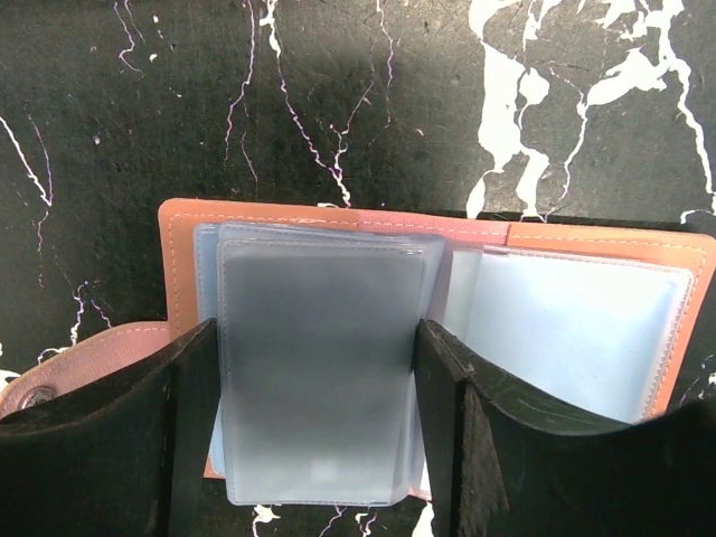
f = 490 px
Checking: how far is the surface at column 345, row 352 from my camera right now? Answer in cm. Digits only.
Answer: 15
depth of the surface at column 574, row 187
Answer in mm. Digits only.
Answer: 137
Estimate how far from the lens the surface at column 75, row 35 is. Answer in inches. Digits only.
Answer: 5
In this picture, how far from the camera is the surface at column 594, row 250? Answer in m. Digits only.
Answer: 0.14
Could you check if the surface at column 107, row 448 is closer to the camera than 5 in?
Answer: yes
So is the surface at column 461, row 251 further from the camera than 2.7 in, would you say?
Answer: yes
